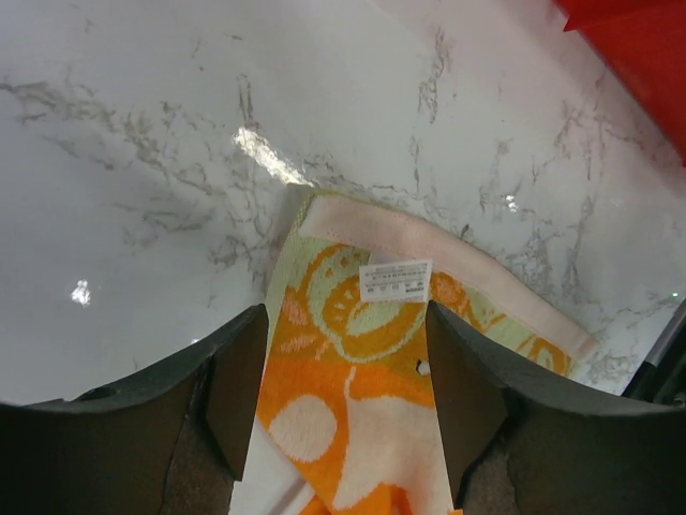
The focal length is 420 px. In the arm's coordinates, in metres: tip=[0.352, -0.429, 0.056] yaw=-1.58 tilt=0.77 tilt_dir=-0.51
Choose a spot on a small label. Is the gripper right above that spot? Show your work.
Small label: at (403, 281)
Spot straight below the gripper: (306, 283)
Offset right in the image ≈ 0.037 m
Offset up in the image ≈ 0.001 m
Image right, in the arm's axes = (cos(yaw), sin(yaw)) = (cos(-1.58), sin(-1.58)) = (-0.009, -1.000)
Image up, in the arm's axes = (-sin(yaw), cos(yaw)) = (1.000, -0.009)
Move = offset right × image right + offset up × image up = 0.037 × (-0.009, -1.000) + 0.001 × (1.000, -0.009) = (0.001, -0.037) m
Target = tip + move = (0.352, -0.429) + (0.001, -0.037) = (0.353, -0.466) m
Distance to move = √(0.001² + (-0.037)²) = 0.037 m
Lined up (within 0.02 m)? 0.037 ≥ 0.02, so no
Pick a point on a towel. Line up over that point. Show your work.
Towel: at (346, 407)
Spot straight below the gripper: (306, 283)
Offset right in the image ≈ 0.018 m
Offset up in the image ≈ -0.065 m
Image right, in the arm's axes = (cos(yaw), sin(yaw)) = (cos(-1.58), sin(-1.58)) = (-0.009, -1.000)
Image up, in the arm's axes = (-sin(yaw), cos(yaw)) = (1.000, -0.009)
Move = offset right × image right + offset up × image up = 0.018 × (-0.009, -1.000) + (-0.065) × (1.000, -0.009) = (-0.065, -0.017) m
Target = tip + move = (0.352, -0.429) + (-0.065, -0.017) = (0.287, -0.446) m
Distance to move = √((-0.065)² + (-0.017)²) = 0.067 m
Lined up already (within 0.02 m)? 0.067 ≥ 0.02, so no
